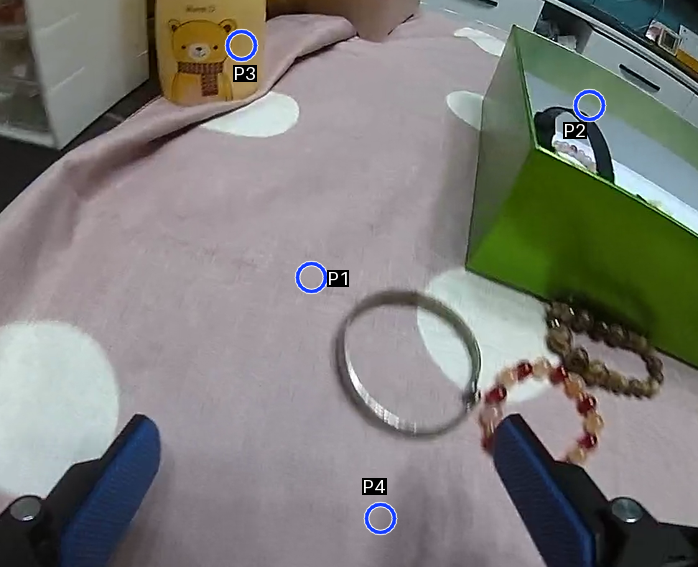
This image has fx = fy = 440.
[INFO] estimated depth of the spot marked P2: 30.2 centimetres
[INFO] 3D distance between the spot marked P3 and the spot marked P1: 15.6 centimetres
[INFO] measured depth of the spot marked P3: 23.3 centimetres
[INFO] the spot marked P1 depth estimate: 18.6 centimetres
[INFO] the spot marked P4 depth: 13.0 centimetres
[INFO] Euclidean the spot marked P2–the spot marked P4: 33.8 centimetres
